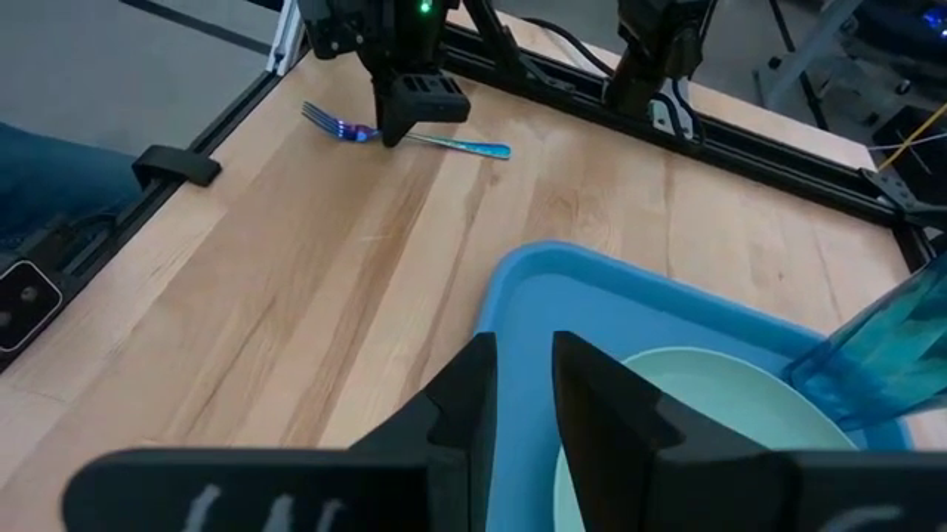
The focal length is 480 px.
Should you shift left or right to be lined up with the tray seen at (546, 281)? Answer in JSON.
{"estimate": "right"}

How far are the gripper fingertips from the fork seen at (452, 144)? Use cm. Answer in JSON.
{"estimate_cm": 39.1}

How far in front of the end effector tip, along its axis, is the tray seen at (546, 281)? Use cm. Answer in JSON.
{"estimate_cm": 27.3}

